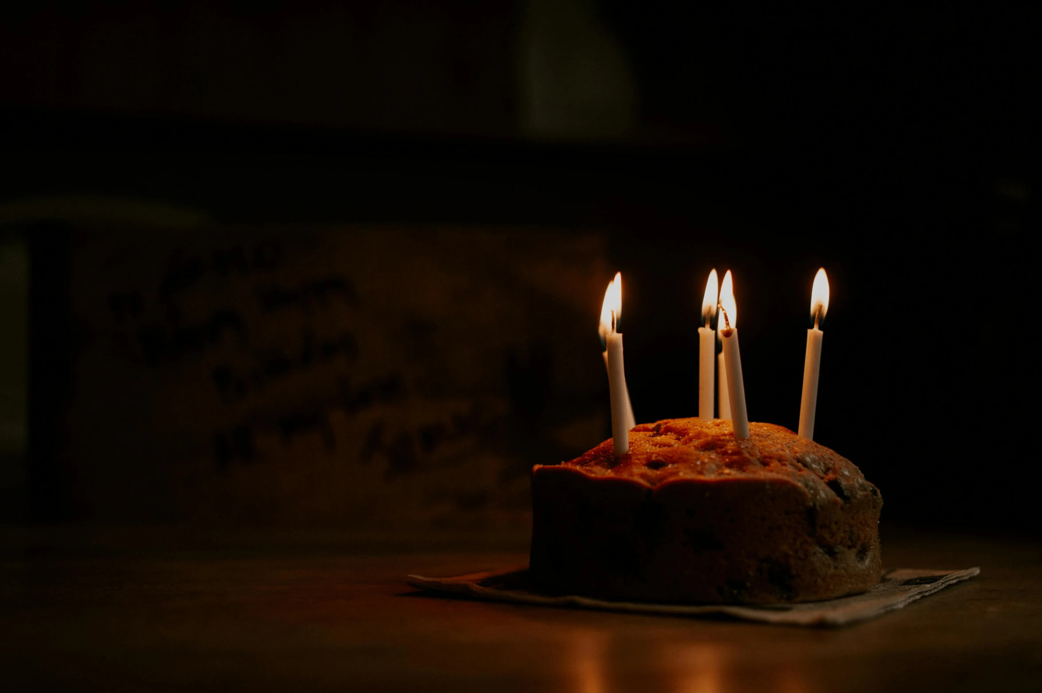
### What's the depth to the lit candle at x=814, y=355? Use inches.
Approximately 22.9in.

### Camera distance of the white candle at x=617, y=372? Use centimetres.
Looks like 56.2cm.

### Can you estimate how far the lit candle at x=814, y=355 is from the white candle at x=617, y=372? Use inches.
I'd say 3.3in.

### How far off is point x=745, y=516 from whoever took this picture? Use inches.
20.8in or so.

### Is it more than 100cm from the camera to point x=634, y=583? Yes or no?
No.

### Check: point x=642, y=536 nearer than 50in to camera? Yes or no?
Yes.

